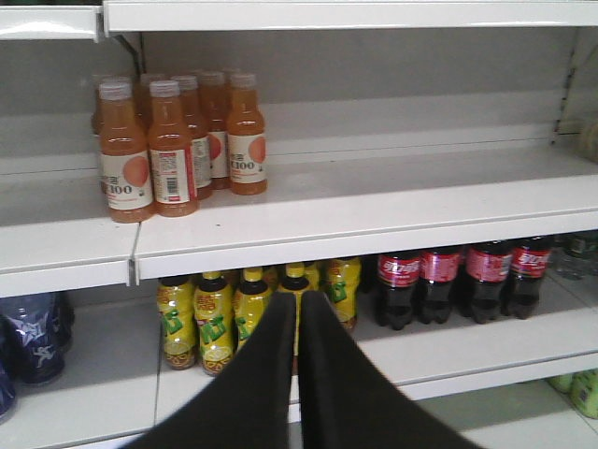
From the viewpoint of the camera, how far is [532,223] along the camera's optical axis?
2.379ft

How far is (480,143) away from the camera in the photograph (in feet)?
3.38

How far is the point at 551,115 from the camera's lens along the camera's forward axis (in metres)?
1.05

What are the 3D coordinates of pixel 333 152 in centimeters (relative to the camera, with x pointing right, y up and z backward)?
(7.4, 12.0, -96.4)

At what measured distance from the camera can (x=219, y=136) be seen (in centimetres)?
77.2

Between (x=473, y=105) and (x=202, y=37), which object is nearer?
(x=202, y=37)

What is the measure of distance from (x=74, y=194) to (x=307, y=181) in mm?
403

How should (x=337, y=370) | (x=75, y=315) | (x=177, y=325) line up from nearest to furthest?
1. (x=337, y=370)
2. (x=177, y=325)
3. (x=75, y=315)

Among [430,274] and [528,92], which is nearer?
[430,274]

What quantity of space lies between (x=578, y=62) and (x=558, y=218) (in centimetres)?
46.3

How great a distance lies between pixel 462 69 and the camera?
95.9 cm

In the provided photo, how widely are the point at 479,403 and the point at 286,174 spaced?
27.74 inches

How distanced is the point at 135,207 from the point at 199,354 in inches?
12.43

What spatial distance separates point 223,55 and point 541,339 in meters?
0.81

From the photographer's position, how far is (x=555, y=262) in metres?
1.11

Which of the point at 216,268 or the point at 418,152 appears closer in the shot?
the point at 216,268

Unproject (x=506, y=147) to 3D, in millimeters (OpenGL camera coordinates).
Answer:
(471, 140, -1046)

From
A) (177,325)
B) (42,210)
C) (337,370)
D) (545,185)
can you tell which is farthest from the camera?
(545,185)

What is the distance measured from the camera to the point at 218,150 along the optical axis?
2.562 ft

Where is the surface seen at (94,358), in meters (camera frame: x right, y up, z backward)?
(-0.371, -0.273, -0.852)

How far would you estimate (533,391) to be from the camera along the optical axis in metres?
1.11

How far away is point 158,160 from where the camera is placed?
668 mm

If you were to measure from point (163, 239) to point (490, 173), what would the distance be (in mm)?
622
